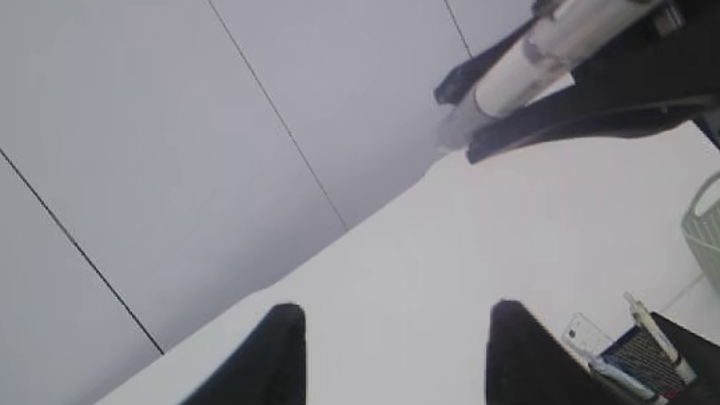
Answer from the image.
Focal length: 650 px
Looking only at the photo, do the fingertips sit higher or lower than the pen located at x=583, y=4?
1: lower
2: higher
1
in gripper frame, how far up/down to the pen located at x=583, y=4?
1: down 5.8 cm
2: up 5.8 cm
2
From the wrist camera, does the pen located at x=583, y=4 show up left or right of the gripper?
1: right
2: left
1
